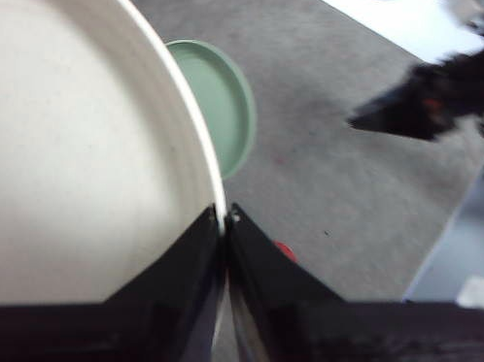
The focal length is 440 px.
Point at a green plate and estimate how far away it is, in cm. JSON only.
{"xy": [221, 105], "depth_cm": 58.2}
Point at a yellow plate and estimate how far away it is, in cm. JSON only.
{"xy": [30, 118], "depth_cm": 16.1}
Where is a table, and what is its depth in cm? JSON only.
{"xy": [342, 168], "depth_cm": 71.0}
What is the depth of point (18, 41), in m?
0.159
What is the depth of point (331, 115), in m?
0.787
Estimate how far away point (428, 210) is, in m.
0.681
